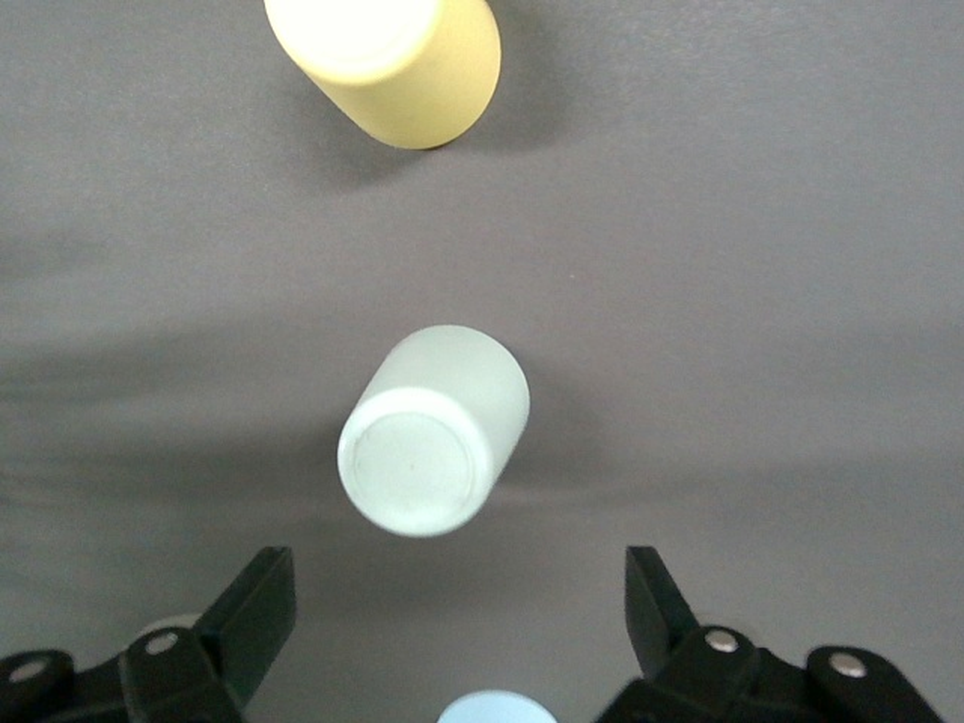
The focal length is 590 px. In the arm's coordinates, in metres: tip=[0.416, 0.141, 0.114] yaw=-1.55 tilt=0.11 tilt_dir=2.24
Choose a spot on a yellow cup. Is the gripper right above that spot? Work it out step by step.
Yellow cup: at (410, 67)
Spot straight below the gripper: (462, 518)
Offset right in the image: about -0.014 m
Offset up in the image: about 0.147 m
Image right, in the arm's axes = (cos(yaw), sin(yaw)) = (cos(-1.55), sin(-1.55)) = (0.021, -1.000)
Image up, in the arm's axes = (-sin(yaw), cos(yaw)) = (1.000, 0.021)
Move = offset right * image right + offset up * image up = -0.014 * (0.021, -1.000) + 0.147 * (1.000, 0.021) = (0.147, 0.017) m
Goal = tip + move = (0.416, 0.141) + (0.147, 0.017) = (0.563, 0.158) m
Length of the move = sqrt(0.147^2 + 0.017^2) = 0.148 m
Lined up (within 0.02 m)? 0.148 >= 0.02, so no
